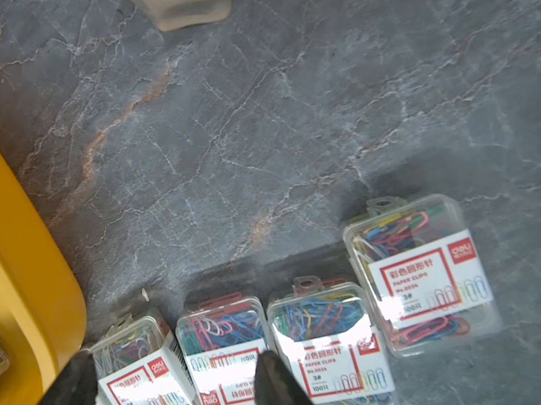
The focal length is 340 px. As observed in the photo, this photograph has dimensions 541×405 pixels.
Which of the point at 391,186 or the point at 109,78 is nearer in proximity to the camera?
the point at 109,78

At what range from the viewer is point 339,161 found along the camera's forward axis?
0.678 feet

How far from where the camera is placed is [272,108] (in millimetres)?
196

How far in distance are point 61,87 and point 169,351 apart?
16.4 cm

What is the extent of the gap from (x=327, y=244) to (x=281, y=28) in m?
0.116

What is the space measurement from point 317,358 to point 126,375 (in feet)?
0.362

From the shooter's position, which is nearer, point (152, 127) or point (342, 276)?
point (152, 127)

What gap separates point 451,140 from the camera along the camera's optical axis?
0.209 metres

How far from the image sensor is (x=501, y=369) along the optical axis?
0.791 feet

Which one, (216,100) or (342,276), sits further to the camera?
(342,276)

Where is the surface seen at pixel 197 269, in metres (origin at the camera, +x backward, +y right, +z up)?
(-0.215, -0.047, -0.039)

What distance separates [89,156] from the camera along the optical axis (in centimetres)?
19.2

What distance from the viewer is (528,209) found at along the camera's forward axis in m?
0.221

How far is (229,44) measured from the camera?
18.6 cm

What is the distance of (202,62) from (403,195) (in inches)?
5.13

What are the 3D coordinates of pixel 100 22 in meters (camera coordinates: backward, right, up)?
(-0.175, -0.098, 0.099)

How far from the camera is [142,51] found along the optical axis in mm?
182

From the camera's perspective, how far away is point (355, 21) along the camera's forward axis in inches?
7.50

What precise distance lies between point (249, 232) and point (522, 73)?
0.153 metres

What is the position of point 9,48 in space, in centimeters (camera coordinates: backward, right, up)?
(-17.2, -16.0, 8.9)

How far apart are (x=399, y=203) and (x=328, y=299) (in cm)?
5.9
